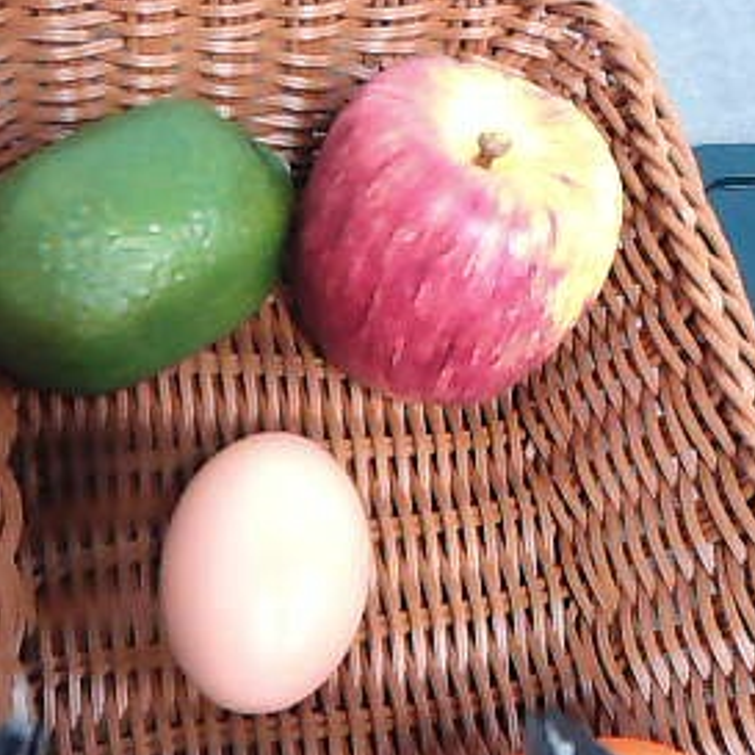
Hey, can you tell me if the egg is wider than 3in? nope
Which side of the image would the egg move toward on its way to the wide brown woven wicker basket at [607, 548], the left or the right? right
